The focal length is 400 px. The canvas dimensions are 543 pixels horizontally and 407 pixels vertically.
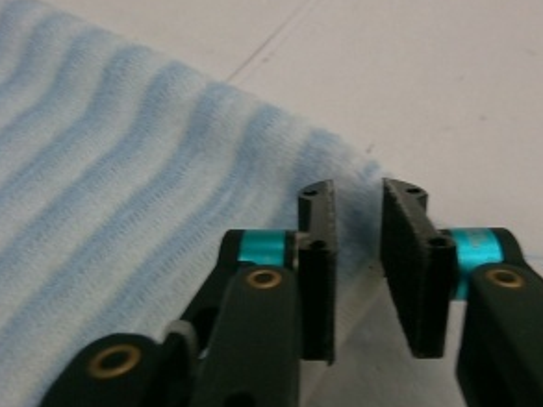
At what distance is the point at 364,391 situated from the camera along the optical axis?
0.310 ft

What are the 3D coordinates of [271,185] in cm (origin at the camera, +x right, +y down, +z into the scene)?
(0.0, -0.4, 10.2)

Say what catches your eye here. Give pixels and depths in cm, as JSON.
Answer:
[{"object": "towel", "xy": [82, 202], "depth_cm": 11.0}]

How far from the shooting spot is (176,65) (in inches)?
5.36

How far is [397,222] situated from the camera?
8.0 centimetres

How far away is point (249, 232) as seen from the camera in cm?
8.1

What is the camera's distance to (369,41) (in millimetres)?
149

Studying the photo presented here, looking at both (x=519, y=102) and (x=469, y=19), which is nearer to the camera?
(x=519, y=102)

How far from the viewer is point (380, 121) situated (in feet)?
0.430

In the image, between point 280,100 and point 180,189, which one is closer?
point 180,189

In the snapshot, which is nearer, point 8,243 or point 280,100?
point 8,243

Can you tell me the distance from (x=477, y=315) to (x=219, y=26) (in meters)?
0.147

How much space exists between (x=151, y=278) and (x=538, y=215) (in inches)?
4.16

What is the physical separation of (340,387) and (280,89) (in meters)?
0.098

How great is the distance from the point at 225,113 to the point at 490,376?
0.297 feet

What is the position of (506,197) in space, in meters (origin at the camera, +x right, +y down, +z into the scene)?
(0.069, -0.002, 0.112)

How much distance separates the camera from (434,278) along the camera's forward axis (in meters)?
0.068

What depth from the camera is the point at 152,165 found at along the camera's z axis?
0.114 metres
